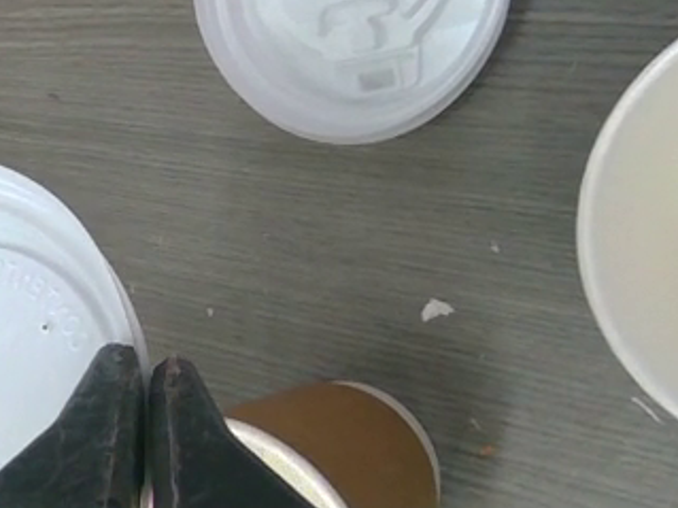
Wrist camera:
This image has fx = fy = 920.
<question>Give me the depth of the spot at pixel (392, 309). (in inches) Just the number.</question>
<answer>12.1</answer>
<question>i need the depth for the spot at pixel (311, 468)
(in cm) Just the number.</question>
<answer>22.3</answer>
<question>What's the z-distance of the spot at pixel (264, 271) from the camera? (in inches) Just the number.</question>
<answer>12.7</answer>
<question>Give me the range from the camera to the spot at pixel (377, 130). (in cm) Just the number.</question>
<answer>27.0</answer>
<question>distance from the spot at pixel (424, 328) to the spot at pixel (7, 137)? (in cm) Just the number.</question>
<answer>18.5</answer>
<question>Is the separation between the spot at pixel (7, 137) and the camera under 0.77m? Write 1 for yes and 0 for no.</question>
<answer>1</answer>
